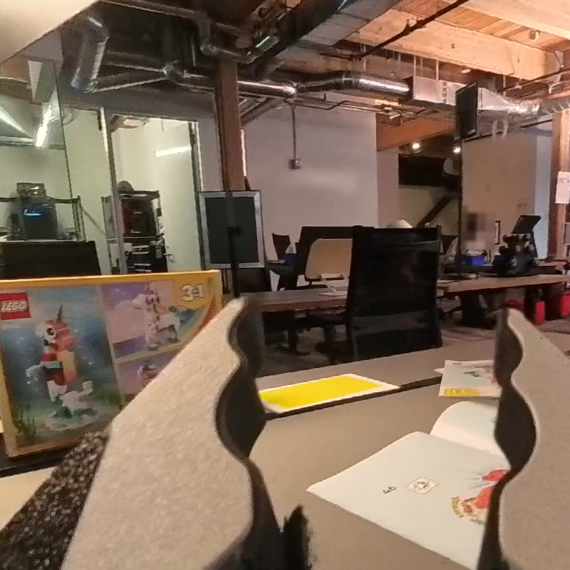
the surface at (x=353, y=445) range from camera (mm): 432
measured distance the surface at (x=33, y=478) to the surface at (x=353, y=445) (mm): 240
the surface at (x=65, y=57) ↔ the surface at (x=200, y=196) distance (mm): 3717
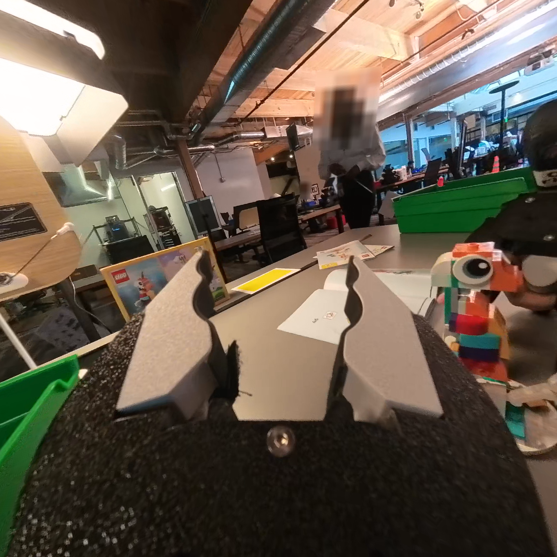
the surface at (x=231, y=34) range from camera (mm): 2661
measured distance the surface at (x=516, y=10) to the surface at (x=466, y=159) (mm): 2090
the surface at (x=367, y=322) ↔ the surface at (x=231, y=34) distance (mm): 3841
